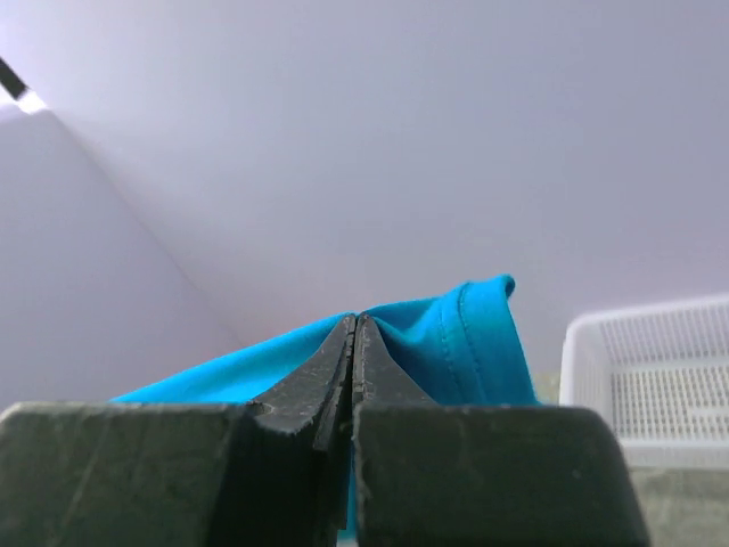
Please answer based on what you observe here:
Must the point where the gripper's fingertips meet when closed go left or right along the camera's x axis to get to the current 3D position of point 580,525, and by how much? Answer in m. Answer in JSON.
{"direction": "right", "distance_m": 0.019}

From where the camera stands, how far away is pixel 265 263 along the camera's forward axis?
3.111ft

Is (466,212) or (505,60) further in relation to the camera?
(466,212)

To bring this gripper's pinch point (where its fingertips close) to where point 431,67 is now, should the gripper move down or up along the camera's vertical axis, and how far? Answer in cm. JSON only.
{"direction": "up", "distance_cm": 29.9}

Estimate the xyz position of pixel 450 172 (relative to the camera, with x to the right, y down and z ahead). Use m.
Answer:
(0.119, -0.153, 0.697)

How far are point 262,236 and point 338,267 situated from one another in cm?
16.9

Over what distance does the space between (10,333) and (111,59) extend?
0.504 meters

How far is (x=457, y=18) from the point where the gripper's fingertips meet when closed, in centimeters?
55.0

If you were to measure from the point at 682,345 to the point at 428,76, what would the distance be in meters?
0.588

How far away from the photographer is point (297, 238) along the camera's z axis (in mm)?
878

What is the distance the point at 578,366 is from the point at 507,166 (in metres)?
0.336

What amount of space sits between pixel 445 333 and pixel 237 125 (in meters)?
0.732

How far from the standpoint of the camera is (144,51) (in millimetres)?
742

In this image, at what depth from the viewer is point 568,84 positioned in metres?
0.574

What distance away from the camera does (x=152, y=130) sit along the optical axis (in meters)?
0.837

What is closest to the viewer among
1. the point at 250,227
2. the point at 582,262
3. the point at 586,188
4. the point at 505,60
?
the point at 505,60

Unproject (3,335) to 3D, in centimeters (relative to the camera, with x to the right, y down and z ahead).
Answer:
(-62.9, 10.9, 75.3)

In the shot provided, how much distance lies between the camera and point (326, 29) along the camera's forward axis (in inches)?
24.68

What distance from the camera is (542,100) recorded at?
59.4 centimetres

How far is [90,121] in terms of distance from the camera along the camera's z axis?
0.875 meters

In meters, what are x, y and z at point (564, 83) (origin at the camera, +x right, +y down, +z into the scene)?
(0.246, -0.242, 0.574)

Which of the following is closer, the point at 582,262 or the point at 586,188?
the point at 586,188

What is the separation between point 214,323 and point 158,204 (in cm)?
32.5

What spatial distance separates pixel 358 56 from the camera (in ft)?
2.088

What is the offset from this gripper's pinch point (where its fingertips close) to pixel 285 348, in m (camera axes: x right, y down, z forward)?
(-0.026, 0.008, 0.007)

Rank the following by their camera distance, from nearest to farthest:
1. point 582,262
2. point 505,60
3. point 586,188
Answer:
point 505,60 → point 586,188 → point 582,262
